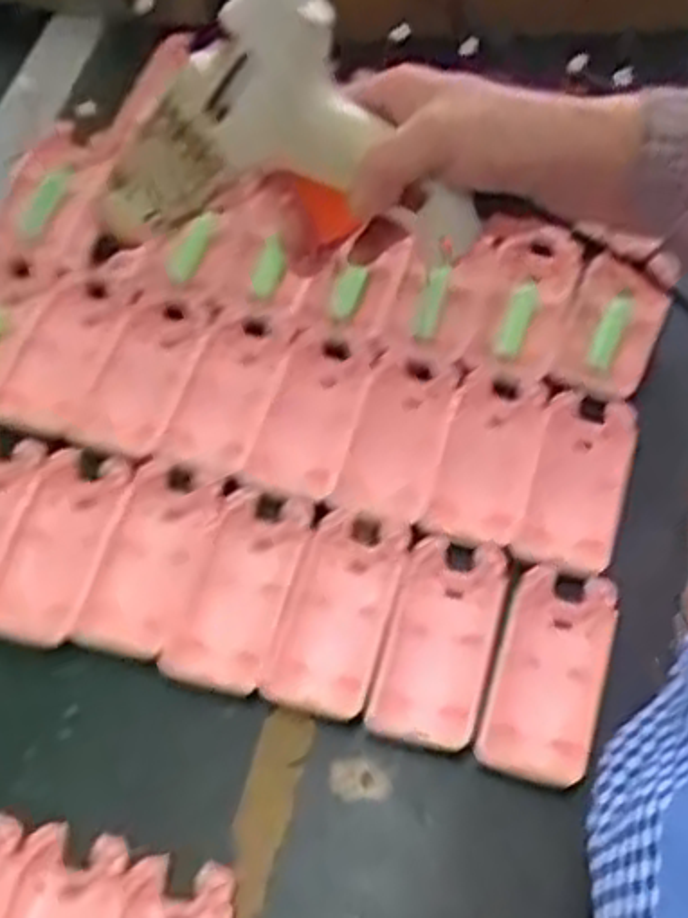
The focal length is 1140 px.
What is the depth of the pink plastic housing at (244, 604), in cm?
52.1
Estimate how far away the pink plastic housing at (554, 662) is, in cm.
50.1
